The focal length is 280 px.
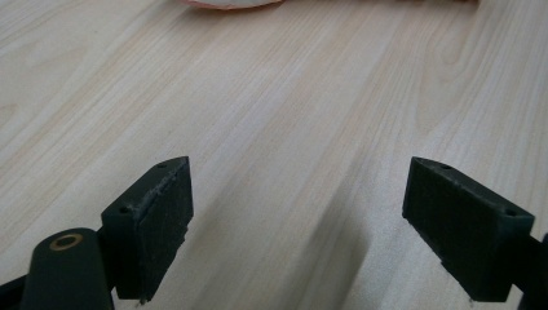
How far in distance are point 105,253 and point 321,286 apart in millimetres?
78

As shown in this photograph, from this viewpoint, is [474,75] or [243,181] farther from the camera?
[474,75]

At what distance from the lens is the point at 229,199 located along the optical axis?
11.9 cm

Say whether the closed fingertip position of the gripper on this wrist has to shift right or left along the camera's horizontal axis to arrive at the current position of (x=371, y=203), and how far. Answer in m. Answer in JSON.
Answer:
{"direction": "right", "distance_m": 0.033}

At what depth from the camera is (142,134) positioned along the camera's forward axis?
5.00 inches

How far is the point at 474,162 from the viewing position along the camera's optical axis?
136 millimetres

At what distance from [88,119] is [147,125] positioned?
27 mm

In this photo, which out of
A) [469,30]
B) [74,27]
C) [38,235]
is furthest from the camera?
[469,30]

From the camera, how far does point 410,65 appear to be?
0.157 m

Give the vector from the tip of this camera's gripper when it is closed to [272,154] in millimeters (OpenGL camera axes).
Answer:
(-11, 8, -15)

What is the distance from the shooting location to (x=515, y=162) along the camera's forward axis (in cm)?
13.8

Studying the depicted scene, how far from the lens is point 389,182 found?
12.8 centimetres

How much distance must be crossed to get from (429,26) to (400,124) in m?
0.077

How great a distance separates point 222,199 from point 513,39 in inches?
7.85

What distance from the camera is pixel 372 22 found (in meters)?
0.168

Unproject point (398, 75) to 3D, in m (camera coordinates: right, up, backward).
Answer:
(0.068, 0.044, -0.153)

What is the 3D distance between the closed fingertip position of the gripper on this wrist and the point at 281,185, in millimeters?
13

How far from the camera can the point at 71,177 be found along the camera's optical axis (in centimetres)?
11.7

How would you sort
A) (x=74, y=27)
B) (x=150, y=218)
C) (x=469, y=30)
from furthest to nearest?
1. (x=469, y=30)
2. (x=74, y=27)
3. (x=150, y=218)

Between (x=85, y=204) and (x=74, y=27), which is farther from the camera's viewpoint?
(x=74, y=27)

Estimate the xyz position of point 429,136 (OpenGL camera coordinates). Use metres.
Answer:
(0.078, 0.010, -0.140)

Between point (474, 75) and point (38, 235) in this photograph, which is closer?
point (38, 235)

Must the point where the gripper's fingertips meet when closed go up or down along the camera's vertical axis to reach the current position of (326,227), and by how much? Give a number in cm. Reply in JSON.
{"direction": "down", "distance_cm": 2.3}

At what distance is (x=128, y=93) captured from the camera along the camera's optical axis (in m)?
0.135

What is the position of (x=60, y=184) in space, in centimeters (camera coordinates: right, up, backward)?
(-8.9, -1.2, -11.6)

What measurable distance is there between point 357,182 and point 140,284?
94 mm

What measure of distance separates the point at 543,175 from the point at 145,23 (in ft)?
0.717
